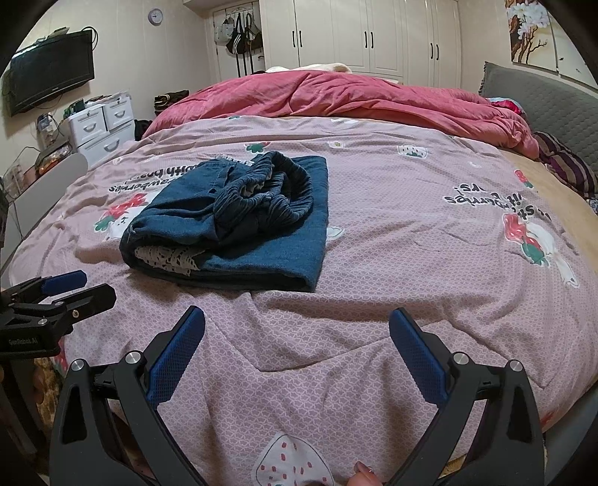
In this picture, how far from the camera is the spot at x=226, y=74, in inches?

Around 101.1 inches.

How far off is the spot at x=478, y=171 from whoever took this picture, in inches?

Around 12.7 inches.

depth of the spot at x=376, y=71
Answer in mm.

1923 millimetres or so.

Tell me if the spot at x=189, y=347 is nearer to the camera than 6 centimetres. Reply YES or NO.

NO.

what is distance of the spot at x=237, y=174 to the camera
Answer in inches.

9.2 inches.

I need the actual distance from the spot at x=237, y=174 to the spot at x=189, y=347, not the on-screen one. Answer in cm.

Best guess: 19.2 centimetres.

